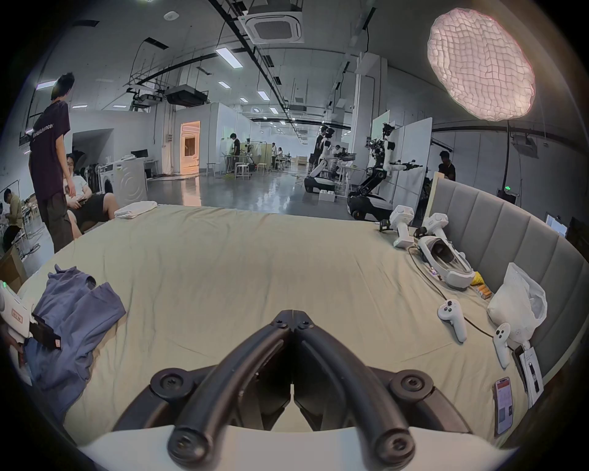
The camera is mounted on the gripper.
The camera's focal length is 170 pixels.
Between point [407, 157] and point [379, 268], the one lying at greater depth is point [407, 157].
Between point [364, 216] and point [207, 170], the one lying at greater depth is point [207, 170].
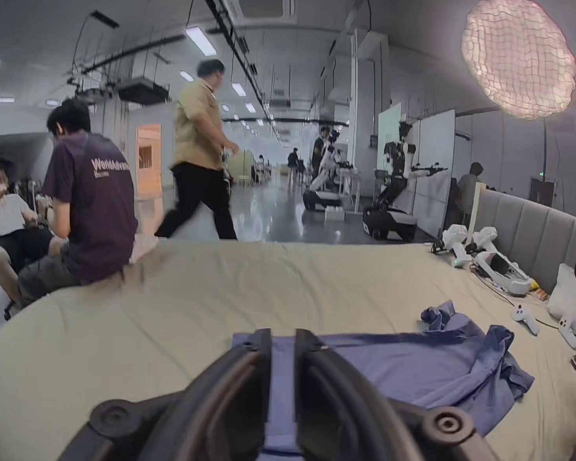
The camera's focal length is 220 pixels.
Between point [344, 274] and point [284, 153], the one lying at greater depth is point [284, 153].
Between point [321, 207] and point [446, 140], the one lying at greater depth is point [321, 207].
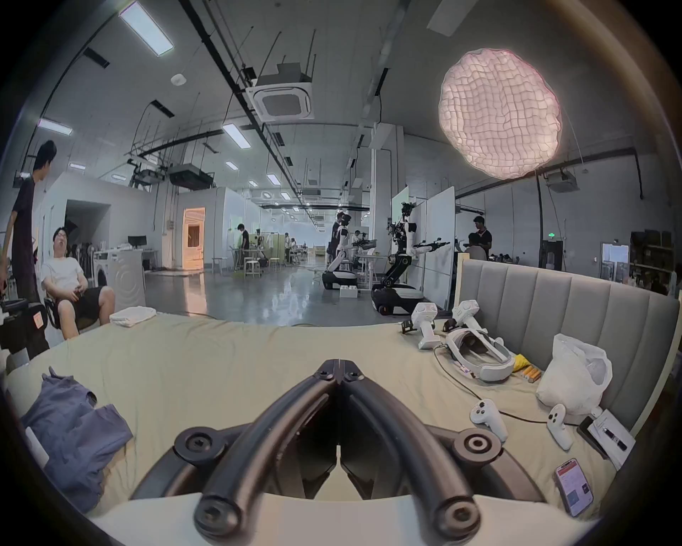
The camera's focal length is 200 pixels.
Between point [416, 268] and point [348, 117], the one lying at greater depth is point [348, 117].
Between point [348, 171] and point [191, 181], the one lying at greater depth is point [348, 171].
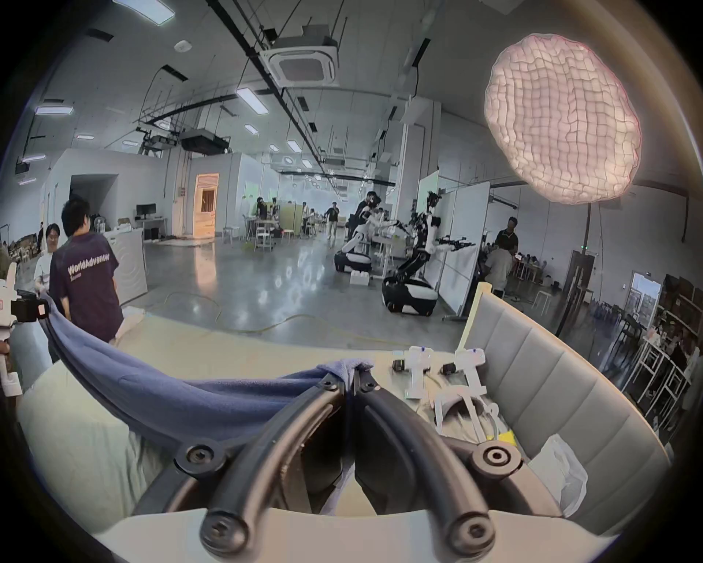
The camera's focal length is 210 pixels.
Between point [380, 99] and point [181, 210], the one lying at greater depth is point [181, 210].
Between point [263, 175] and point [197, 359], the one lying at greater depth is point [263, 175].
